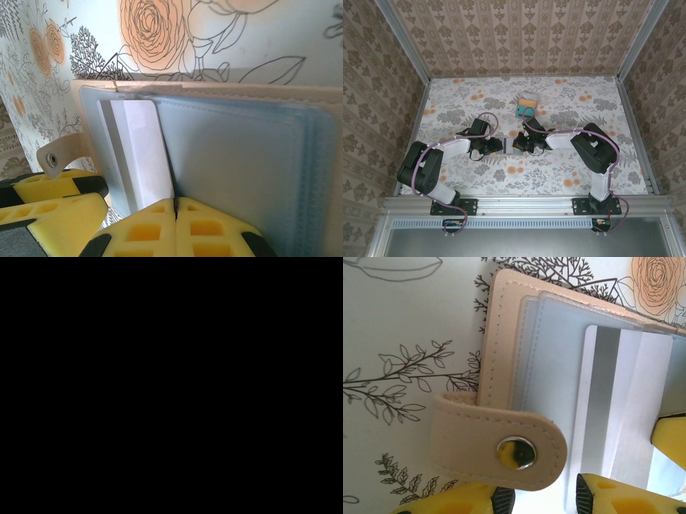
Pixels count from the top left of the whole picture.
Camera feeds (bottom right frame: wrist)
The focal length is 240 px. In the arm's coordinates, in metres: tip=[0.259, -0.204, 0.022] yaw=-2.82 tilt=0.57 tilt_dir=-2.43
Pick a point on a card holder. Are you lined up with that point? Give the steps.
Card holder: pixel (545, 354)
Going straight down, the gripper lands at: (530, 472)
Offset right in the picture: about 0.005 m
Offset up in the picture: about 0.050 m
Picture right, in the arm's axes = (cos(yaw), sin(yaw)) = (cos(-2.82), sin(-2.82)) = (-0.949, -0.316)
Picture up, in the arm's axes = (-sin(yaw), cos(yaw)) = (0.316, -0.949)
Move = offset right * picture right + offset up * picture up = 0.005 * (-0.949, -0.316) + 0.050 * (0.316, -0.949) = (0.011, -0.049) m
Goal = tip + move = (0.259, -0.204) + (0.011, -0.049) = (0.270, -0.253) m
Distance to move = sqrt(0.011^2 + (-0.049)^2) = 0.050 m
Lined up (within 0.02 m)? 0.050 >= 0.02, so no
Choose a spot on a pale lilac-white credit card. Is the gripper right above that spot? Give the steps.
Pale lilac-white credit card: pixel (637, 403)
Going straight down, the gripper lands at: (530, 472)
Offset right in the picture: about 0.058 m
Offset up in the picture: about 0.023 m
Picture right, in the arm's axes = (cos(yaw), sin(yaw)) = (cos(-2.82), sin(-2.82)) = (-0.949, -0.316)
Picture up, in the arm's axes = (-sin(yaw), cos(yaw)) = (0.316, -0.949)
Move = offset right * picture right + offset up * picture up = 0.058 * (-0.949, -0.316) + 0.023 * (0.316, -0.949) = (-0.048, -0.040) m
Goal = tip + move = (0.259, -0.204) + (-0.048, -0.040) = (0.211, -0.244) m
Distance to move = sqrt((-0.048)^2 + (-0.040)^2) = 0.062 m
Lined up (within 0.02 m)? 0.062 >= 0.02, so no
